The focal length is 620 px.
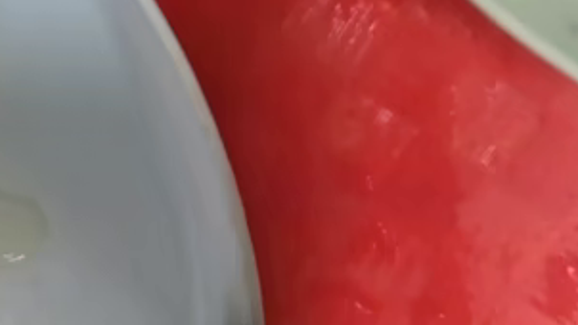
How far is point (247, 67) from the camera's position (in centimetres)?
9.5

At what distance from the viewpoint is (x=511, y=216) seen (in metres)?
0.096

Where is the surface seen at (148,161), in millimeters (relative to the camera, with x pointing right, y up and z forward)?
(-22, 0, 97)

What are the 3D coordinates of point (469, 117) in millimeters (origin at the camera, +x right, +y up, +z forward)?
(26, 7, 93)

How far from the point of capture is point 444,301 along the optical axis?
10.1 cm

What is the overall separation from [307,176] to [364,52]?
21 millimetres

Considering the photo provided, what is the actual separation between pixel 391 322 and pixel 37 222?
60 mm

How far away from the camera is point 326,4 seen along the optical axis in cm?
9.2

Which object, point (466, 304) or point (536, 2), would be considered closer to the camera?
point (536, 2)

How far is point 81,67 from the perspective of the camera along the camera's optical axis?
9.4 centimetres

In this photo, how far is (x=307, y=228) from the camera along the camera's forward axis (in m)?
0.101

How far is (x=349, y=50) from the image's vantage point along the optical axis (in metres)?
0.093

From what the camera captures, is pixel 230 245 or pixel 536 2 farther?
pixel 230 245

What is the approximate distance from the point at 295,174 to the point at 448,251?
0.087ft

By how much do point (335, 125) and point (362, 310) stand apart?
0.031m

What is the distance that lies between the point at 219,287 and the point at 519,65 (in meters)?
0.057

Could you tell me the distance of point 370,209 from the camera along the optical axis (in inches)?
3.88

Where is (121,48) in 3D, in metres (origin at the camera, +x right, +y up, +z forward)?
(-0.026, 0.017, 0.093)

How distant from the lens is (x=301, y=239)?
0.101m

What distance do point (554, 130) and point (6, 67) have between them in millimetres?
83
